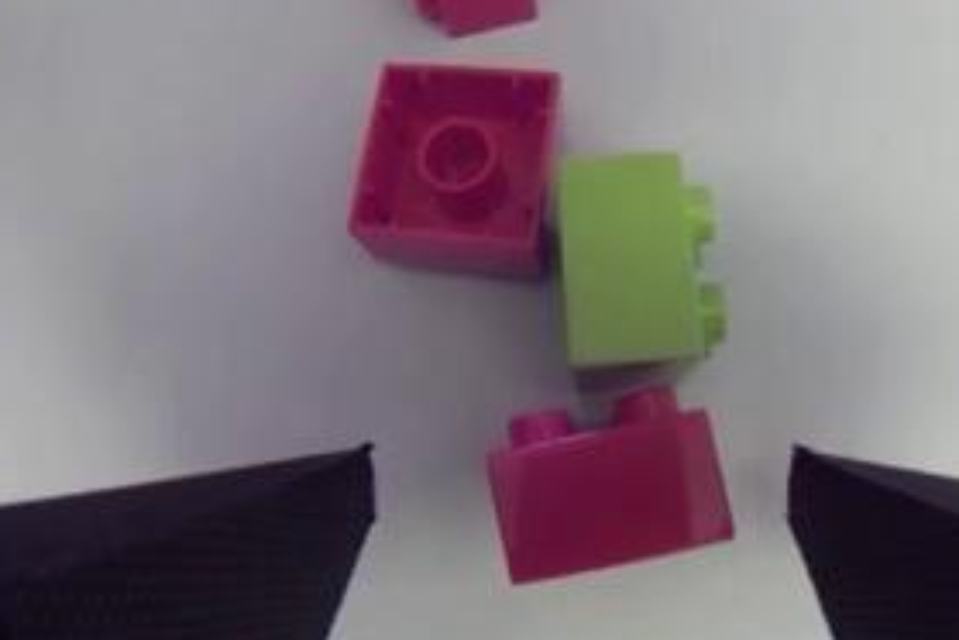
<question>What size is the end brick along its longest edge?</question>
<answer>3.2 cm.</answer>
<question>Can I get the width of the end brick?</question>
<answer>1.9 cm.</answer>
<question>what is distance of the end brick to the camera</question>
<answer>10.5 cm.</answer>
